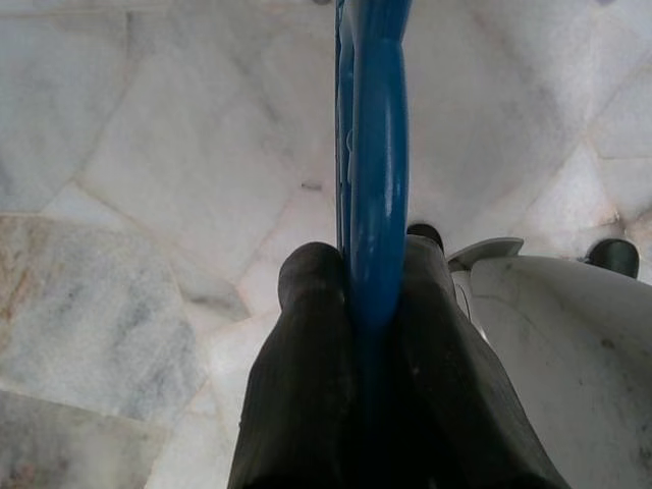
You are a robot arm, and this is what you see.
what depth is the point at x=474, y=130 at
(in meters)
approximately 0.587m
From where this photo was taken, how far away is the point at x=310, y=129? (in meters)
approximately 0.607m
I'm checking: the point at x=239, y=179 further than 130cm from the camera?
no
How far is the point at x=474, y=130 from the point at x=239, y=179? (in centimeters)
approximately 35.4cm
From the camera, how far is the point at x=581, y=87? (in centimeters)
approximately 57.1cm
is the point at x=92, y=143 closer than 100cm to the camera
yes
